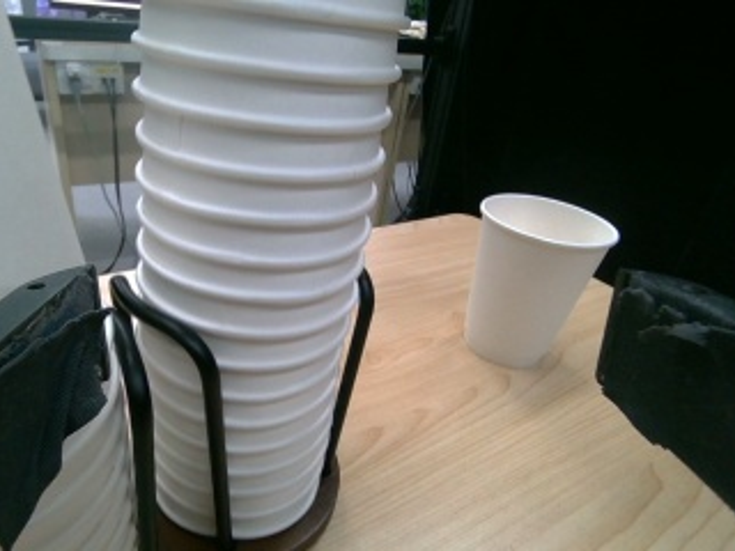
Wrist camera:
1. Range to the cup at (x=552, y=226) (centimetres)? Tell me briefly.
Looking through the camera, the cup at (x=552, y=226) is about 37.5 cm away.
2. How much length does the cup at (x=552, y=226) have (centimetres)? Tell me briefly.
The estimate for the length of the cup at (x=552, y=226) is 12.6 cm.
